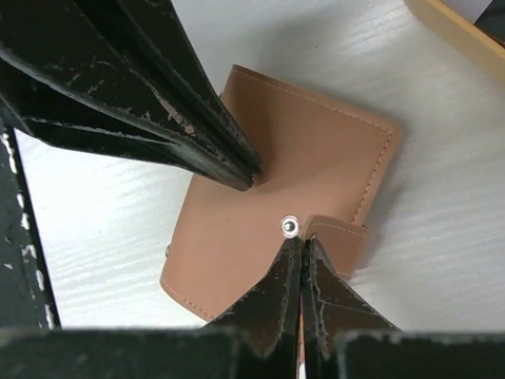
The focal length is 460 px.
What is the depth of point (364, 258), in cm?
18.9
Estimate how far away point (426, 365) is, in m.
0.03
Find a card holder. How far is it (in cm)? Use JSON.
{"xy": [326, 144], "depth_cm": 18.0}
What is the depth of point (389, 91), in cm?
18.4
